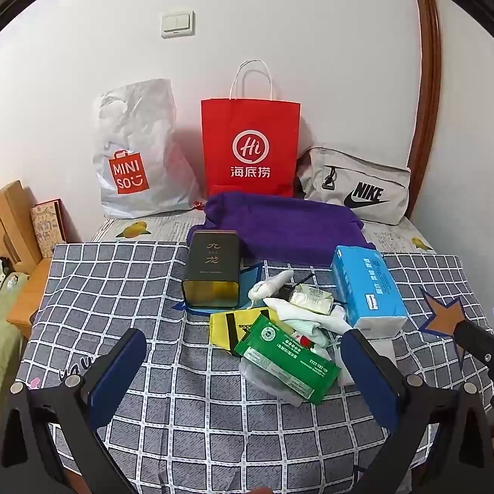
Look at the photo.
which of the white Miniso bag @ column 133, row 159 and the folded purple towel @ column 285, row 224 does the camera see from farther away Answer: the folded purple towel
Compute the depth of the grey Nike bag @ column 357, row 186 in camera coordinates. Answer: 52.9 cm
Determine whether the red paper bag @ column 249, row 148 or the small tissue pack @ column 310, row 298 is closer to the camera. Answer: the small tissue pack
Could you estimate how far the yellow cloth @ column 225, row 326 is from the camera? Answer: 29.0 cm
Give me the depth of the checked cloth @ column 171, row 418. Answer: 21.4 cm
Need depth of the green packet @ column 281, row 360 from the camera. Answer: 25.5 cm
